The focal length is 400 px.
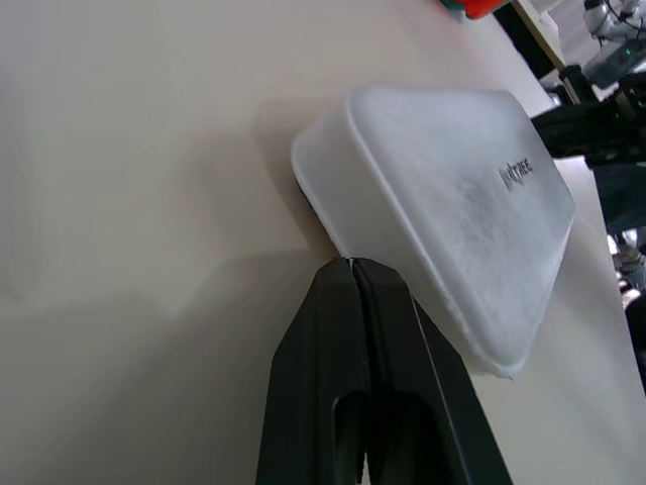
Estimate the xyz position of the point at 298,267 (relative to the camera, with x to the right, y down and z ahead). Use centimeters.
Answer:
(-0.6, 0.6, 10.4)

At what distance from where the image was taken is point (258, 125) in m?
0.116

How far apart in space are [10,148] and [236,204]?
1.81 inches

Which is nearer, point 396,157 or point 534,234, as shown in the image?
point 396,157

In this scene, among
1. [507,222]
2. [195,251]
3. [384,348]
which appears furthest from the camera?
[507,222]

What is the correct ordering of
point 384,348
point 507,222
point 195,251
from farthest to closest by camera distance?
point 507,222 > point 195,251 > point 384,348

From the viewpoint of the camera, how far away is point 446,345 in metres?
0.068

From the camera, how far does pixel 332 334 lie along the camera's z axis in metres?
0.065

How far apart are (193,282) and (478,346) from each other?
65 millimetres

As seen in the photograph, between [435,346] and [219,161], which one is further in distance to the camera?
[219,161]

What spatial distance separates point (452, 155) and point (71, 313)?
103 millimetres

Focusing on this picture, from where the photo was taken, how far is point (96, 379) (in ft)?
0.224

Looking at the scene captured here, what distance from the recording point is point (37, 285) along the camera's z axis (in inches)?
2.69

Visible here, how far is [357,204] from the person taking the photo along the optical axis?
9.4cm

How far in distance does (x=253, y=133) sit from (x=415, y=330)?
0.244 ft

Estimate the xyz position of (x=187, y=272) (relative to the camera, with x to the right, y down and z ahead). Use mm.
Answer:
(-29, 6, 84)

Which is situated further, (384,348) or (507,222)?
(507,222)

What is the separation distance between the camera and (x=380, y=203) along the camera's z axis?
0.091m

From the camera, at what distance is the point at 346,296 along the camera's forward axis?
73 millimetres

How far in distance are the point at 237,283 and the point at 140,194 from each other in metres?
0.028

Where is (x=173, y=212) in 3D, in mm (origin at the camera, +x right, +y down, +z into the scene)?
(-33, -7, 88)

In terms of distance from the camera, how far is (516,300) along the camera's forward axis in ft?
0.349
